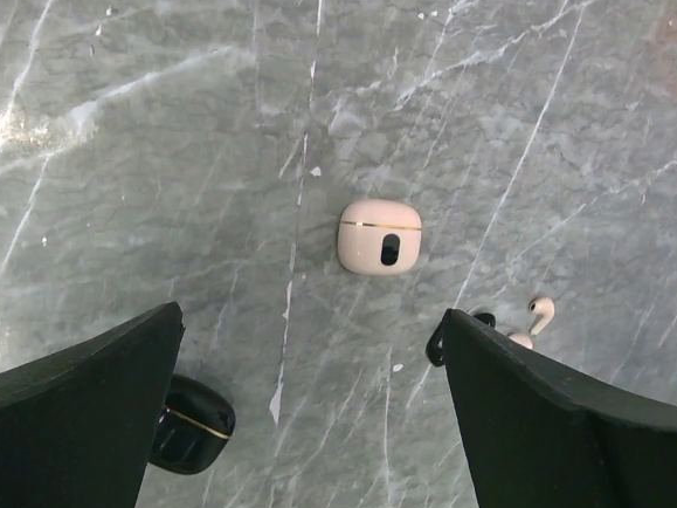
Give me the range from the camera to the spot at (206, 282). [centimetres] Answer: The depth is 24.4 cm.
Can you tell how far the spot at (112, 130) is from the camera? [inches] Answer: That's 8.5 in.
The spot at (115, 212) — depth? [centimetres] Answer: 21.9 cm or so.
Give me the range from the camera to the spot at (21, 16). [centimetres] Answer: The camera is 19.4 cm from the spot at (21, 16).
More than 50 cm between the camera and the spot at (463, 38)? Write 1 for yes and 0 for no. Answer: 0
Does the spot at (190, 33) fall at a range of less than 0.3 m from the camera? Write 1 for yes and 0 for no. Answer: 1
